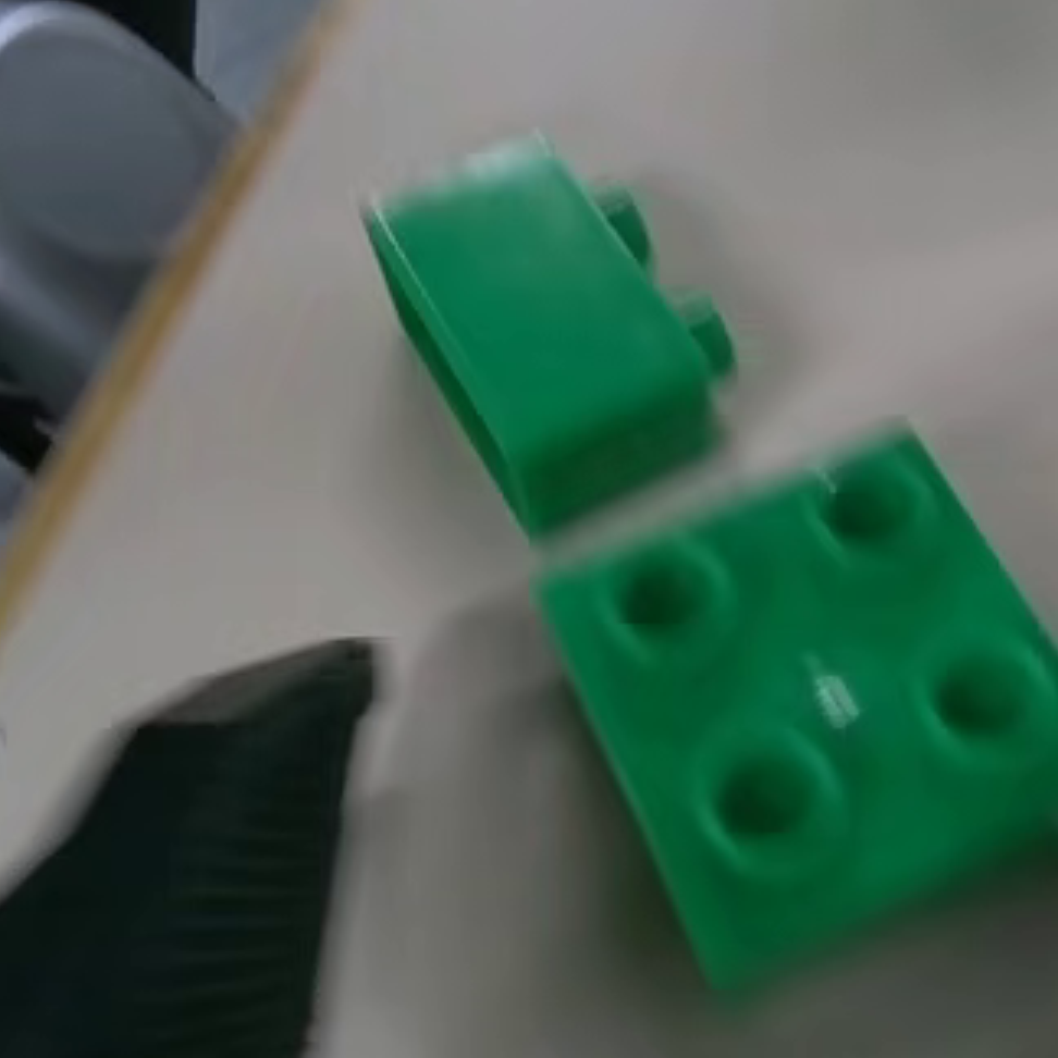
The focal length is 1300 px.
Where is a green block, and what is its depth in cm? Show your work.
Pixel: (837, 710)
Edge pixels: (746, 499), (931, 900)
Size in pixels = √((931 - 746)² + (900 - 499)²) = 442 px
Actual size ≈ 3.3 cm
Distance from the camera = focal length · actual size / size in pixels = 1300 · 3.3 / 442 = 9.7 cm
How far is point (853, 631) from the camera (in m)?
0.093
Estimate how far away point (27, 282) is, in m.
0.292
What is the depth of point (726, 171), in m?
0.141
